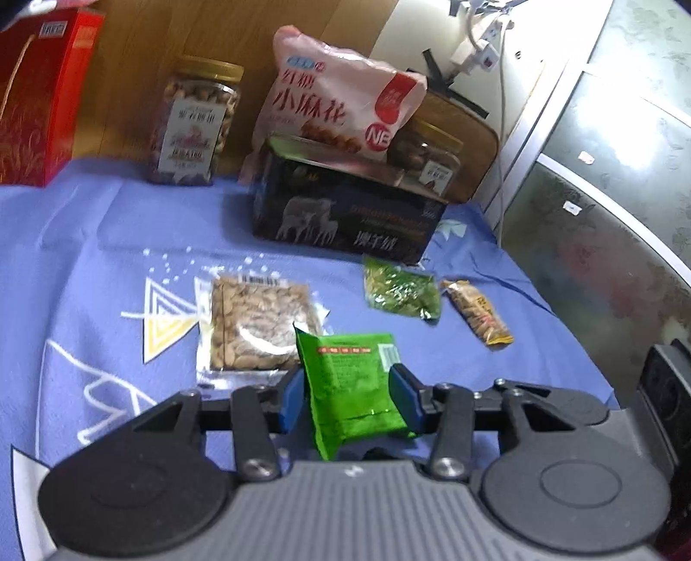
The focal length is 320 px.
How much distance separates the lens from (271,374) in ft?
0.58

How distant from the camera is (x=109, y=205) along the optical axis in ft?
0.74

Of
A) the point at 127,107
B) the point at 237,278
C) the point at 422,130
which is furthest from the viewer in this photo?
the point at 422,130

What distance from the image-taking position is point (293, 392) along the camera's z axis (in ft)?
0.36

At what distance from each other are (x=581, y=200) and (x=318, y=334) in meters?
0.61

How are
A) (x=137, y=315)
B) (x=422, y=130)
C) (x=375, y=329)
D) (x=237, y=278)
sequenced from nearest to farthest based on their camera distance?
(x=137, y=315)
(x=237, y=278)
(x=375, y=329)
(x=422, y=130)

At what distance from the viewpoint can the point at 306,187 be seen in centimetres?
27.9

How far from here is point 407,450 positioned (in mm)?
172

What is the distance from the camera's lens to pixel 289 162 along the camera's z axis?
0.26 meters

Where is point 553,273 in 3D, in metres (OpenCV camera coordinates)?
(0.420, -0.047, 0.581)

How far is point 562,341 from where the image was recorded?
41.7 cm

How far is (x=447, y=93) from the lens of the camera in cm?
48.8

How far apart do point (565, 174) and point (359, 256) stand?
530 millimetres

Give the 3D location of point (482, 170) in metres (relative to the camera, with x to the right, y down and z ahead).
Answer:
(0.294, -0.285, 0.649)

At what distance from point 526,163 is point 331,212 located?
55.3 centimetres

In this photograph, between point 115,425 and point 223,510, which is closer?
point 223,510

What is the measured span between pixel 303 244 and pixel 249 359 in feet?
0.55

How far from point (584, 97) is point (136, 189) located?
2.711 feet

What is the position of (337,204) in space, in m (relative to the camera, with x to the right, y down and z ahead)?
(-0.015, -0.088, 0.301)

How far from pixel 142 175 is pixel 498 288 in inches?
19.92

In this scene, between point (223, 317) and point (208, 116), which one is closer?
point (223, 317)

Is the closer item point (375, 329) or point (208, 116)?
point (375, 329)

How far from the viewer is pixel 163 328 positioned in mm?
166
